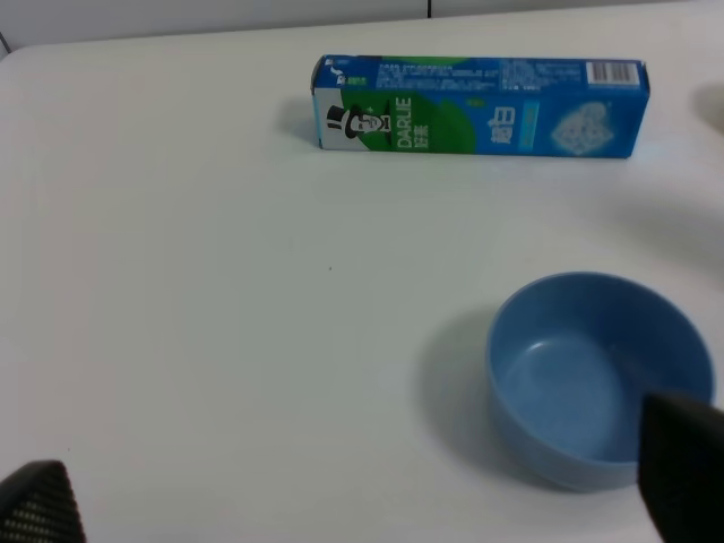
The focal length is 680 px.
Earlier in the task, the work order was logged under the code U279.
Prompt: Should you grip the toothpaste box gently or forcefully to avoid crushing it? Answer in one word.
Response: Gently

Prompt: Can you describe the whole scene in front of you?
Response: I see a pale tabletop with a blue and green DARLIE box lying near its far edge and a round blue bowl closer to me on the right. Dark gripper parts show at the lower left and lower right corners. Much of the table's left side is empty.

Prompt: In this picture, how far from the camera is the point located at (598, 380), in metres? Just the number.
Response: 0.398

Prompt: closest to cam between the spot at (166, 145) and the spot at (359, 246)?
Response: spot at (359, 246)

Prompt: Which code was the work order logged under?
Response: The work order was logged under the code U279.

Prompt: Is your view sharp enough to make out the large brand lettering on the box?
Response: Yes, the image is clear enough to read the large DARLIE lettering on the box.

